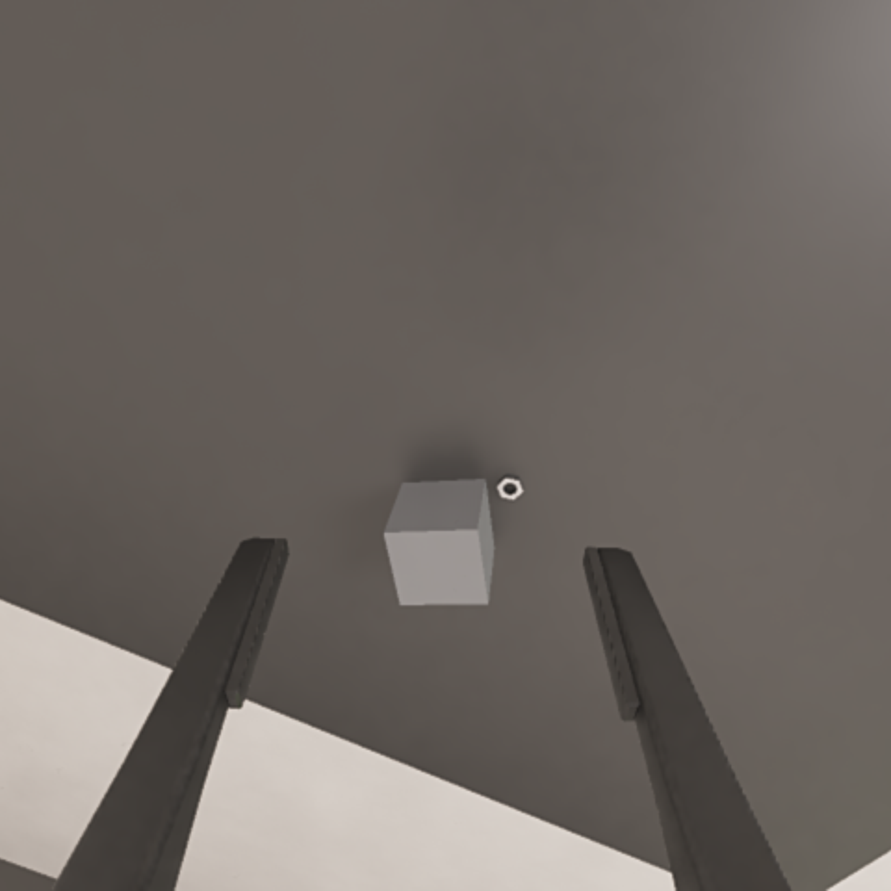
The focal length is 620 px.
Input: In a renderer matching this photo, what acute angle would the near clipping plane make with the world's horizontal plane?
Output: 30 deg
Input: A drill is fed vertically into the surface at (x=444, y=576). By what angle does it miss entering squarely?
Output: 0 deg
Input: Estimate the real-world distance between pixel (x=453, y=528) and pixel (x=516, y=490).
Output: 4 cm
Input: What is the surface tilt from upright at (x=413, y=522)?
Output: 1 deg
